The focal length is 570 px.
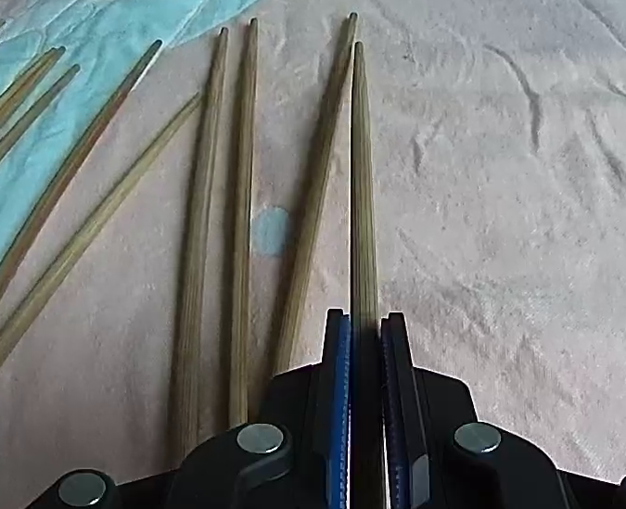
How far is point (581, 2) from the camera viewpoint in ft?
0.967

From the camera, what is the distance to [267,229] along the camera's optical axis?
0.705ft

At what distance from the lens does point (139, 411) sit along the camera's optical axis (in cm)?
17.5

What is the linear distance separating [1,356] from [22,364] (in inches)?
0.40

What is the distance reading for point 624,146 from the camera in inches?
8.63

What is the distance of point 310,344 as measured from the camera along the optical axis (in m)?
0.184

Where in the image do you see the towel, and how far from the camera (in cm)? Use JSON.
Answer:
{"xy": [143, 282], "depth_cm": 20.6}

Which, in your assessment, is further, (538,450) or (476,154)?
(476,154)

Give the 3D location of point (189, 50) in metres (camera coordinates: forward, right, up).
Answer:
(0.296, -0.070, 0.111)

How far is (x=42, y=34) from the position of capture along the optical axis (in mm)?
336

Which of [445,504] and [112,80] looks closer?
[445,504]

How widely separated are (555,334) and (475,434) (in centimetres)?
10.5

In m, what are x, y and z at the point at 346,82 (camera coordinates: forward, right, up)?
(0.262, 0.015, 0.081)

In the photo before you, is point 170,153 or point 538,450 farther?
point 170,153

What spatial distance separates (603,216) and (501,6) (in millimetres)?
162

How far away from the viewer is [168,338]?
191 mm

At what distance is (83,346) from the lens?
0.192 m

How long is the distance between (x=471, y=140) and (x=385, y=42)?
8.6 cm
